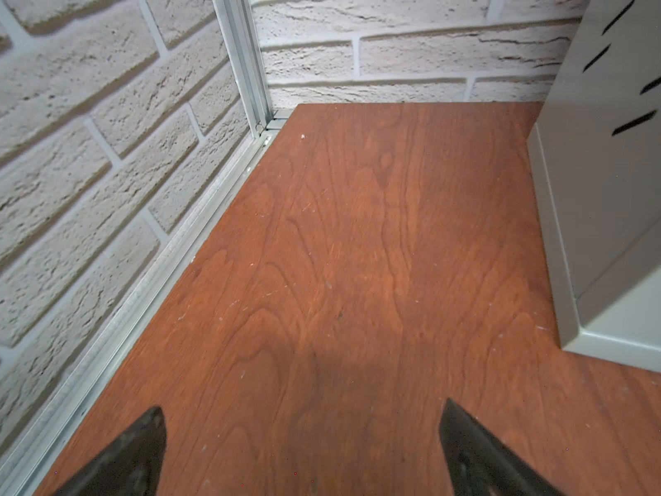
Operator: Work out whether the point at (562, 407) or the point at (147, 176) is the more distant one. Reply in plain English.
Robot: The farther one is the point at (147, 176).
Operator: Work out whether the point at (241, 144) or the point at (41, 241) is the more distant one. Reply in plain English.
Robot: The farther one is the point at (241, 144).
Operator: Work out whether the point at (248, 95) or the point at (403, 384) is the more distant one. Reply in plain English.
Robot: The farther one is the point at (248, 95).
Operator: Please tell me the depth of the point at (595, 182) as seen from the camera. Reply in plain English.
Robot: Looks like 6.7 inches.
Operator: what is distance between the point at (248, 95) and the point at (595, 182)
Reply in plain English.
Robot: roughly 16.2 inches
